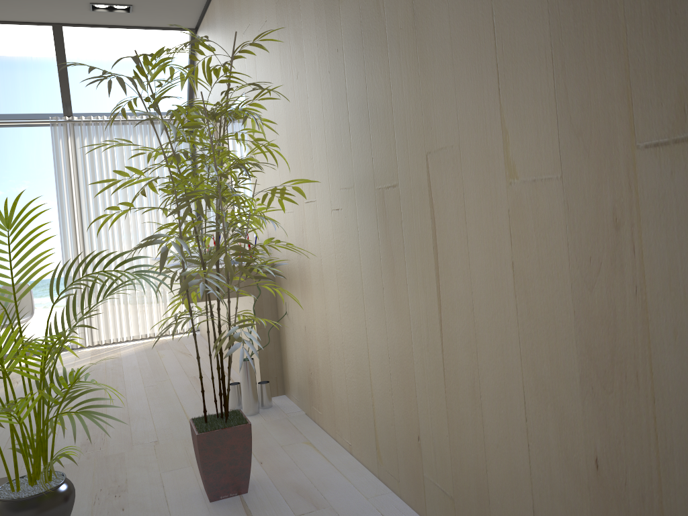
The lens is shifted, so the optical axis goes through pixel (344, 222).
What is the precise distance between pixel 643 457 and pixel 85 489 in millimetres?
2140

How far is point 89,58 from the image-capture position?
1496 centimetres

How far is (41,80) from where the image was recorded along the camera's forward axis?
1460 cm

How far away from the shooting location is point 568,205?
1.23 meters

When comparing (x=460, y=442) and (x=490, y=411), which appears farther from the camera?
(x=460, y=442)

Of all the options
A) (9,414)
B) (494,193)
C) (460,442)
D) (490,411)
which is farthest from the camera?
(9,414)

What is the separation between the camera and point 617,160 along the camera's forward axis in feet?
3.61

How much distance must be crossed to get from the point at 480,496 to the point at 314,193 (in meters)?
1.47

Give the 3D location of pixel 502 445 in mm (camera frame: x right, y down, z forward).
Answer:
(402, 568, 1511)

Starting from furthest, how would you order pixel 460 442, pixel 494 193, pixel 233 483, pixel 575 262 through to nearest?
1. pixel 233 483
2. pixel 460 442
3. pixel 494 193
4. pixel 575 262

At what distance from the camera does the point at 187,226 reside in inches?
85.5

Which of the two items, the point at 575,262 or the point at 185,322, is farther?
the point at 185,322

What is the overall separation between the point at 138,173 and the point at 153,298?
12.3ft

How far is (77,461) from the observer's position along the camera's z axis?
2687 millimetres

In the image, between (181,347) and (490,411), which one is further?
(181,347)

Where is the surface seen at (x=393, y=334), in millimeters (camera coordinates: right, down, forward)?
(170, 385, 2047)

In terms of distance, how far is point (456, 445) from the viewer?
172 centimetres

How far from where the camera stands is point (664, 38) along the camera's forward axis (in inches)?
39.0

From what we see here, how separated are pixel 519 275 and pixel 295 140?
5.60ft

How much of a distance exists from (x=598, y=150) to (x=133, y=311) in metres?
5.10

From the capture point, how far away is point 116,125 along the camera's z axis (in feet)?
18.1

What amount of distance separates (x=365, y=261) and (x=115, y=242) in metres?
3.88

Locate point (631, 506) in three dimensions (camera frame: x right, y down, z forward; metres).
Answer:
(0.55, 0.54, 1.14)
